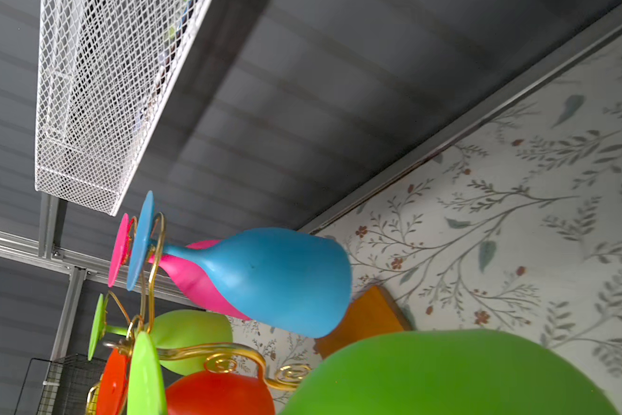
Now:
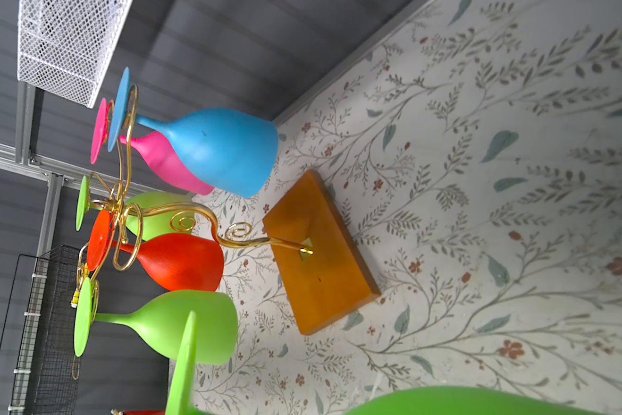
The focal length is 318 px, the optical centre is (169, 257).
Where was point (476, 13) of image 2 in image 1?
[597, 114]
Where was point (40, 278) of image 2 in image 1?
[52, 386]
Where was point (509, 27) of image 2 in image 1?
out of view
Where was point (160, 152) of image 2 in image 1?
[191, 274]
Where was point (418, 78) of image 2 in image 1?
[519, 186]
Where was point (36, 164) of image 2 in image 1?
[59, 257]
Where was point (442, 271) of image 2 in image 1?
out of view
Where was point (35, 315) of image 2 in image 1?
out of view
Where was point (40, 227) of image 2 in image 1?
[57, 325]
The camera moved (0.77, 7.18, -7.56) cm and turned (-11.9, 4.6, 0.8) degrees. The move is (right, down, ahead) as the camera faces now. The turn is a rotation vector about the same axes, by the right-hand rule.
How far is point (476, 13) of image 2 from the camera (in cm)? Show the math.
In image 1: (597, 114)
Lens distortion: small, but non-square pixels can throw off triangulation
Depth by eye ≈ 34.5 cm
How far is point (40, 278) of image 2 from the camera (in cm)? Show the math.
In image 1: (52, 386)
Lens distortion: small, but non-square pixels can throw off triangulation
Depth by eye ≈ 80.6 cm
